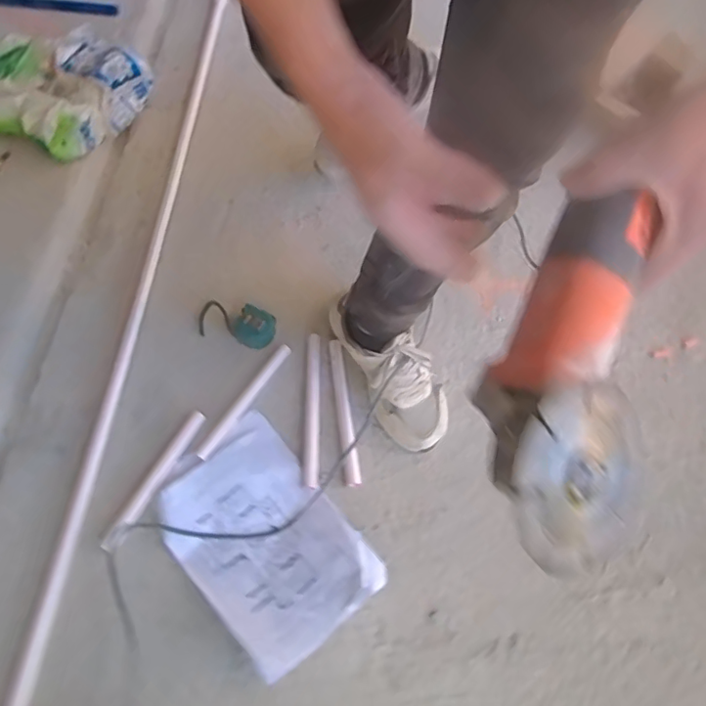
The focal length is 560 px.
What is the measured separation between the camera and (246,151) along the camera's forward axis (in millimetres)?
1108

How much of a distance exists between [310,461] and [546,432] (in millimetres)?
595

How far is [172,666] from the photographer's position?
0.703 meters

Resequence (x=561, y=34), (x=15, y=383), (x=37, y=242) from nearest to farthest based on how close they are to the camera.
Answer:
(x=561, y=34) < (x=15, y=383) < (x=37, y=242)

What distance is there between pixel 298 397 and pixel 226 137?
0.575 metres

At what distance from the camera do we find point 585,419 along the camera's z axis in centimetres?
30.2

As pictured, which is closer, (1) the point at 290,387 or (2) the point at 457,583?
(2) the point at 457,583

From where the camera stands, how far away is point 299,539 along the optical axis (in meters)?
0.787

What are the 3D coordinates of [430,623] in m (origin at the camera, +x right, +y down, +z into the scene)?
(0.105, 0.366, 0.754)

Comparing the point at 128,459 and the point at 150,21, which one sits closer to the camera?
the point at 128,459

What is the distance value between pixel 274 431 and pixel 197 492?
0.463ft

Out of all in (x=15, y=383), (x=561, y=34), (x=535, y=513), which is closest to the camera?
(x=535, y=513)

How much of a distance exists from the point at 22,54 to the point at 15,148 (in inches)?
6.73

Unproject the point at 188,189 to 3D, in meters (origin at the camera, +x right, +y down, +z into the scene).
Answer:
(-0.319, -0.317, 1.078)

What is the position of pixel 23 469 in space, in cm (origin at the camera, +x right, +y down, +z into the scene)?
(-47.6, 16.9, 80.6)

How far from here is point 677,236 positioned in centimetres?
35.0

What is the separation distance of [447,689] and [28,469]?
2.142 ft

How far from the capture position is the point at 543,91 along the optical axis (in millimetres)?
482

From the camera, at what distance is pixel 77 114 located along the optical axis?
3.244ft

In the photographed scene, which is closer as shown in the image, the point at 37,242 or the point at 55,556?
the point at 55,556

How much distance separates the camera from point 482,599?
772 millimetres

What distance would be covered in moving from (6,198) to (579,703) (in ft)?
4.004

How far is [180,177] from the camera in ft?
3.567
